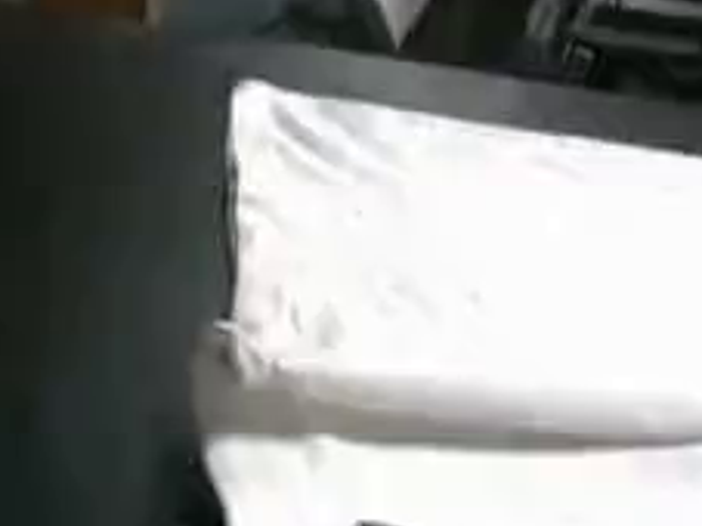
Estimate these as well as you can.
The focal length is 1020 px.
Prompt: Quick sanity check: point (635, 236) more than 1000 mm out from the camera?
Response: no

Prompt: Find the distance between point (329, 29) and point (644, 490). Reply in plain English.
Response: Straight-line distance, point (329, 29) to point (644, 490): 369.8 cm.

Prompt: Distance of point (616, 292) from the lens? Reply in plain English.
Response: Looking through the camera, point (616, 292) is about 38.9 cm away.

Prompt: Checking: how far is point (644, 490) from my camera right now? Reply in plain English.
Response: Seen from the camera, point (644, 490) lies at a depth of 26.9 cm.

